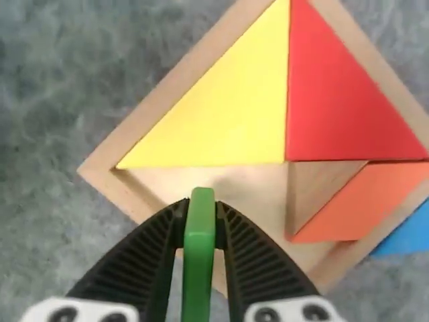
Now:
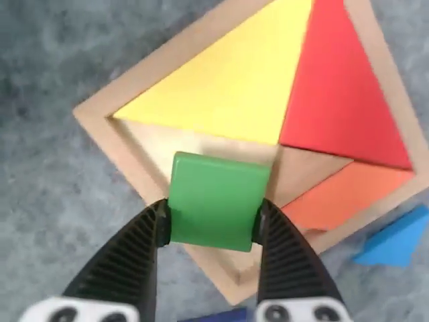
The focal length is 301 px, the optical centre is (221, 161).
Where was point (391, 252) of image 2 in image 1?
[413, 237]
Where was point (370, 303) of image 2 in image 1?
[407, 298]
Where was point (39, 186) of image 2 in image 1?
[28, 245]
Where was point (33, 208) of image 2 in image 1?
[27, 268]
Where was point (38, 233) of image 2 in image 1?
[37, 293]
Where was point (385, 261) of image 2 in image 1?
[409, 248]
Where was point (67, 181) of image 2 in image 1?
[55, 234]
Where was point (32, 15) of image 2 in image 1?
out of view
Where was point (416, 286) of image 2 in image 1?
out of view
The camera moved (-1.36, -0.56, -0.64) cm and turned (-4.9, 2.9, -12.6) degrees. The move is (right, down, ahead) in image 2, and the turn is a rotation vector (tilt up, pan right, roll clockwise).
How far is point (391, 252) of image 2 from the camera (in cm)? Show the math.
In image 1: (413, 237)
Lens distortion: small
With the camera's turn undone = (413, 237) rotated by (4.9, -2.9, 12.6) degrees = (371, 245)
Disparity in x = 371 - 391 = -20 px
Pixels from centre = 371 - 221 = 150 px
Depth = (focal length * move right - pixels from centre * move ahead) / disparity = (301 * (-1.36) - 150 * (-0.64)) / (-20) = (-409.36 - (-96)) / (-20) = -313.36 / (-20) = 15.7 cm
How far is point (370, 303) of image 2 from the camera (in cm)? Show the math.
In image 1: (407, 298)
Lens distortion: small
With the camera's turn undone = (407, 298) rotated by (4.9, -2.9, 12.6) degrees = (351, 298)
Disparity in x = 351 - 370 = -19 px
Pixels from centre = 351 - 221 = 130 px
Depth = (focal length * move right - pixels from centre * move ahead) / disparity = (301 * (-1.36) - 130 * (-0.64)) / (-19) = (-409.36 - (-83.2)) / (-19) = -326.16 / (-19) = 17.2 cm
